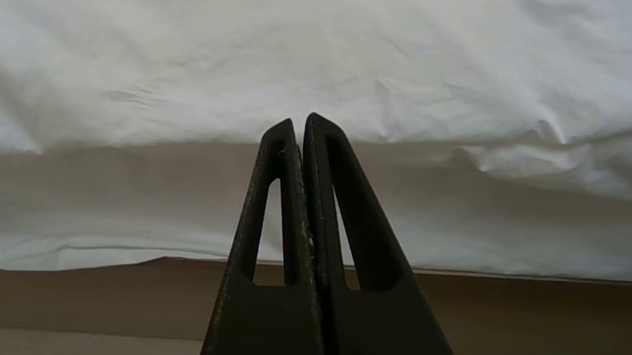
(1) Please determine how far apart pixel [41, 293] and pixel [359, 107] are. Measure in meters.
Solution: 0.599
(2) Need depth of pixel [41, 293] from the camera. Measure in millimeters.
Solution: 720
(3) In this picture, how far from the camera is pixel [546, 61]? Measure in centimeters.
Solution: 41.3
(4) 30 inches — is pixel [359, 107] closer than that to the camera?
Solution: yes
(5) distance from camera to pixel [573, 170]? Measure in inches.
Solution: 16.8
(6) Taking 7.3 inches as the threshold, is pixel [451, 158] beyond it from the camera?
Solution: yes
